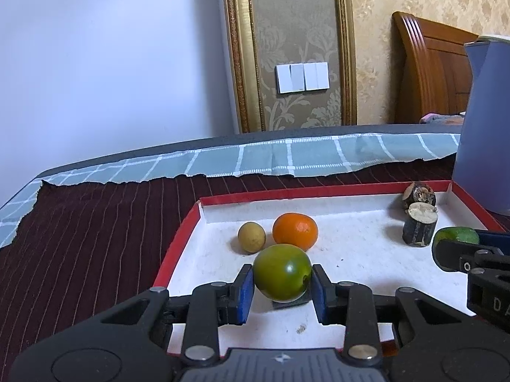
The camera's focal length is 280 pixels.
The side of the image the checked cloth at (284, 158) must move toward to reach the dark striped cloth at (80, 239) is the left.
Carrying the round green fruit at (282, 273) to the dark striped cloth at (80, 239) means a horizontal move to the left in the frame.
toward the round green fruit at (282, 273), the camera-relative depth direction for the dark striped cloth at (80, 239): closer
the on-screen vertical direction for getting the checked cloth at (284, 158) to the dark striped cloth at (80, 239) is down
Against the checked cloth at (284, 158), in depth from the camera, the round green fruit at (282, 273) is closer.
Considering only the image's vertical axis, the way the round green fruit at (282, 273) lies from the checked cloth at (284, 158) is down.
